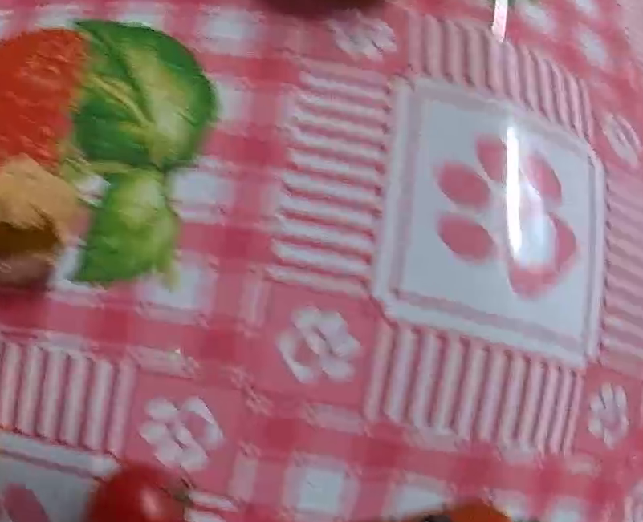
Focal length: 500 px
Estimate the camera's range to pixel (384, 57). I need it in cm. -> 13.4 cm.
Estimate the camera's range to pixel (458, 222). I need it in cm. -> 12.8 cm.
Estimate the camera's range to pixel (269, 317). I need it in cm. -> 11.6 cm.
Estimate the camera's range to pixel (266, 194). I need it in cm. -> 12.1 cm.
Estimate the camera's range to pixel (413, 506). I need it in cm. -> 11.4 cm.
